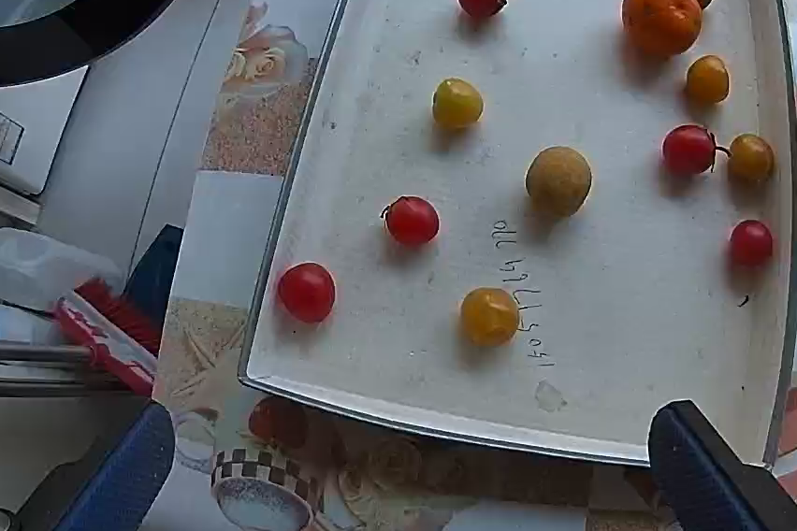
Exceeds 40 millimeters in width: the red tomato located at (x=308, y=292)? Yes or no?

no

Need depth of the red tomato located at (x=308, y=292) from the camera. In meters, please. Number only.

0.227

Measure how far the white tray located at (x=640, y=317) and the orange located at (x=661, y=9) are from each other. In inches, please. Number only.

5.4

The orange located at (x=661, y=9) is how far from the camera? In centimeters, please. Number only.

22.7

